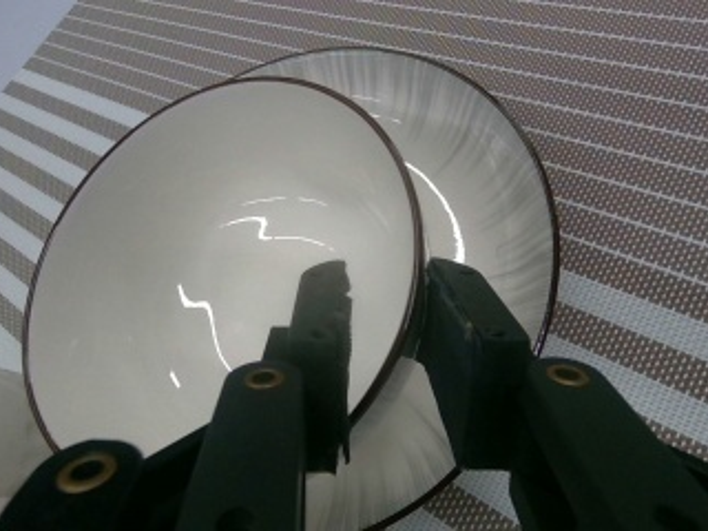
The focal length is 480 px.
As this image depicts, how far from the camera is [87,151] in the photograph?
272 millimetres

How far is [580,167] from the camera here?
178 mm

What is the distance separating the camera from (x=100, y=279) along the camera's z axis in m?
0.172

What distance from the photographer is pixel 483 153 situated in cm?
16.8

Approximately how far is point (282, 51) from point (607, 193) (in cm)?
17.5

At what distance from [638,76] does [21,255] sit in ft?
1.000

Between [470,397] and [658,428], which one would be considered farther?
[658,428]

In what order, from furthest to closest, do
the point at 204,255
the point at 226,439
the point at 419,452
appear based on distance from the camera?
the point at 204,255 > the point at 419,452 > the point at 226,439

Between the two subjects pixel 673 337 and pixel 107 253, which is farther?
pixel 107 253

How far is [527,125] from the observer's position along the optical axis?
192mm

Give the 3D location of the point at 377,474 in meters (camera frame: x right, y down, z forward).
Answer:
(0.007, 0.061, 0.140)

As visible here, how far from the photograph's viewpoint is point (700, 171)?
0.541 feet

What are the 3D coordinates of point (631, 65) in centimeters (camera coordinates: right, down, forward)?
(10.8, -7.8, 18.9)

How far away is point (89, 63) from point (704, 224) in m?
0.345

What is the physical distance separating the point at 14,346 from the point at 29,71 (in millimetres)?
211

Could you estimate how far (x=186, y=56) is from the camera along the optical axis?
277 mm

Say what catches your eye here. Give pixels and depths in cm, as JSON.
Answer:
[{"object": "small bowl", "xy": [217, 277], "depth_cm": 18.5}, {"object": "plate", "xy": [505, 175], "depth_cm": 16.0}]

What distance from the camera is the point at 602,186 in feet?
0.568
